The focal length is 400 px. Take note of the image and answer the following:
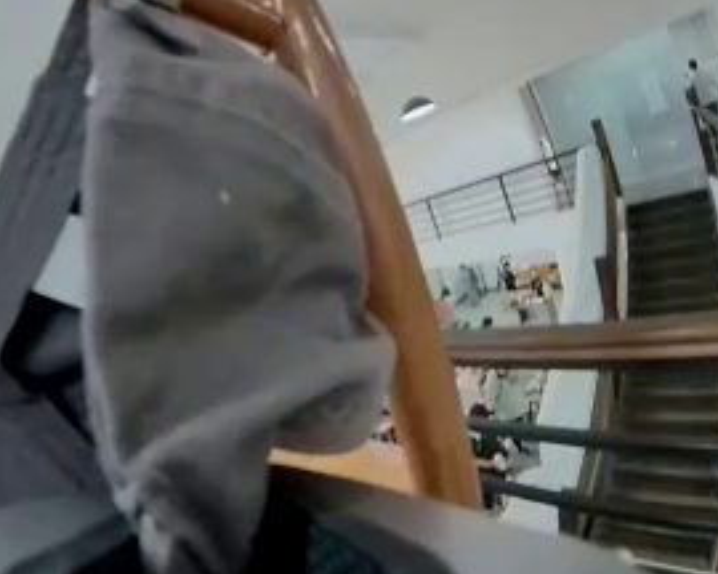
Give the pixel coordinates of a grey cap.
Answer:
[190, 280]

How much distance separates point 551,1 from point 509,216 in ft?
10.574

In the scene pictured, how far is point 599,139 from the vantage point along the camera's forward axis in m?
5.282

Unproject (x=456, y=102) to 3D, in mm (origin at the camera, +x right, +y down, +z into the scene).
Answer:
(1685, -2956, 6340)

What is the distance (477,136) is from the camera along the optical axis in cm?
637.0

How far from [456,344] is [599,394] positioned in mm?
3883

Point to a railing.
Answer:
(668,344)

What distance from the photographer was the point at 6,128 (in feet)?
8.640

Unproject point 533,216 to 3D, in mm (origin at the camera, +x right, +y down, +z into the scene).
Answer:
(2808, -1081, 6442)

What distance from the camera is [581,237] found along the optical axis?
13.410ft

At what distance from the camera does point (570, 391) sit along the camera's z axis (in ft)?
11.504

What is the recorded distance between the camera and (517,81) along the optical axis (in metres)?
5.773

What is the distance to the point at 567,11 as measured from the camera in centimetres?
476.4

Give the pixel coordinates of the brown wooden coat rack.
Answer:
(352, 128)

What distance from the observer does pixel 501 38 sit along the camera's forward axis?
540.9cm

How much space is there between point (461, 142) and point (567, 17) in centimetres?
242.7
